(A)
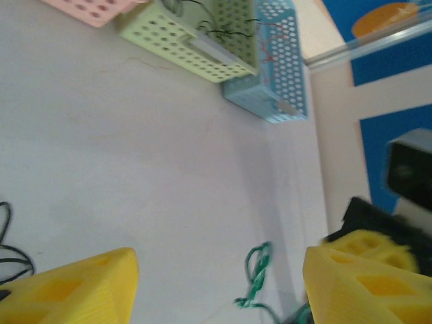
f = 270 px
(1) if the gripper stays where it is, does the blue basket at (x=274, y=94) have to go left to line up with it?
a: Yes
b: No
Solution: a: Yes
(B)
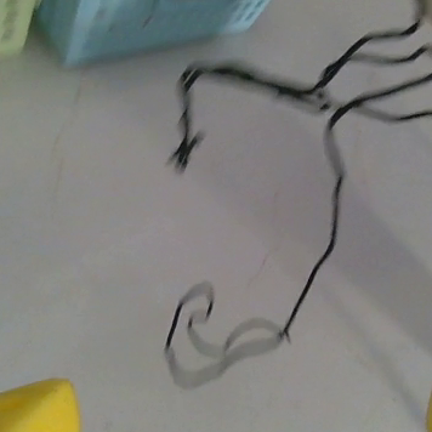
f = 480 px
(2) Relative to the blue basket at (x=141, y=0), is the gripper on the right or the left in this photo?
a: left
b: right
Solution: b: right
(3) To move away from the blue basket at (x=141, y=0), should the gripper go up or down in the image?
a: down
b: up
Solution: a: down
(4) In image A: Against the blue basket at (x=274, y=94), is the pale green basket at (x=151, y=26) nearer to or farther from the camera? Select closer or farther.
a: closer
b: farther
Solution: a: closer
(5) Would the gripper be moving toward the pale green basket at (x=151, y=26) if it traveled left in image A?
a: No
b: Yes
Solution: b: Yes
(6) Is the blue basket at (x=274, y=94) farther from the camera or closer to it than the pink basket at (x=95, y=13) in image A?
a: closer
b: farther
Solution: b: farther
